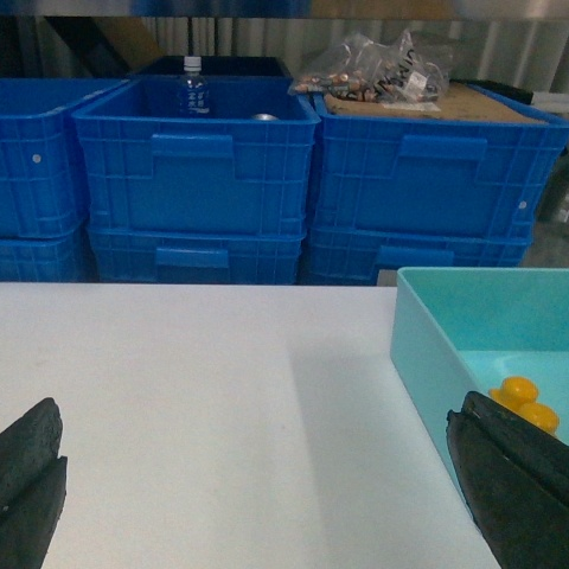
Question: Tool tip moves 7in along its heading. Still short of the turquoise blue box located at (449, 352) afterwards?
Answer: Yes.

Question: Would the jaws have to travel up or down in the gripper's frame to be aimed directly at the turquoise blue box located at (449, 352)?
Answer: down

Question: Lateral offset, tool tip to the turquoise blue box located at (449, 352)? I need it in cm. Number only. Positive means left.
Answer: -16.8

